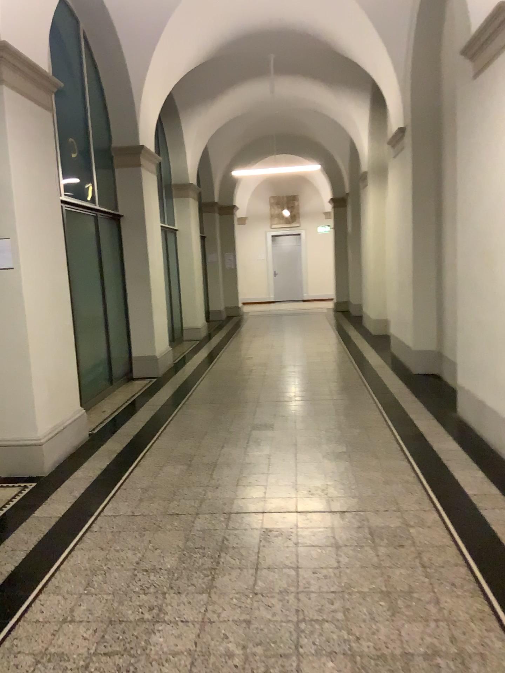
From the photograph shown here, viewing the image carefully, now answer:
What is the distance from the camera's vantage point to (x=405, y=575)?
2.60m

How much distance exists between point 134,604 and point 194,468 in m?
1.61

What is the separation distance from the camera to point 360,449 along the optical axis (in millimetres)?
4270

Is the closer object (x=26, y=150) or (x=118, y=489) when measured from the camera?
(x=118, y=489)

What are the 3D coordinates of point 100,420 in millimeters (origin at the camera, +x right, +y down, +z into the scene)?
(-1327, 802, 4902)

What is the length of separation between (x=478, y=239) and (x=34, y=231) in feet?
11.0

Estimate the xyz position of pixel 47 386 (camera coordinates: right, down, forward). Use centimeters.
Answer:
(-160, 45, 438)

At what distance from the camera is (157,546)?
298cm

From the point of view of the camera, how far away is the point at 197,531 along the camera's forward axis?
10.3 feet

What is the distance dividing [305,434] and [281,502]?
1315mm

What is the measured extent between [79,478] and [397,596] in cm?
246

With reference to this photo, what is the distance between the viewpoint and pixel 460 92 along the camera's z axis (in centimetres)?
489

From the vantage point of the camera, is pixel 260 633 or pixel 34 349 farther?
pixel 34 349

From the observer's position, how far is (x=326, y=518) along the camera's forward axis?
10.5ft

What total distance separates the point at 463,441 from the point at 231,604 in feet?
8.27

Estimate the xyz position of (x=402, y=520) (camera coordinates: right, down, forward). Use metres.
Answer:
(0.84, 1.07, 3.12)

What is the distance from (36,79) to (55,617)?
3695 millimetres

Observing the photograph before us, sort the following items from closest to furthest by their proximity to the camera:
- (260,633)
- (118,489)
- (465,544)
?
(260,633) < (465,544) < (118,489)

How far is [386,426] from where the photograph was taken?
15.7 ft

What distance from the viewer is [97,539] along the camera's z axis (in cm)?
310

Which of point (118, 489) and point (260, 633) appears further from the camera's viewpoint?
point (118, 489)

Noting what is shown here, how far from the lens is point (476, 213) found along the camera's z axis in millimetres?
4348

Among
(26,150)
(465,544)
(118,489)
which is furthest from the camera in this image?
(26,150)
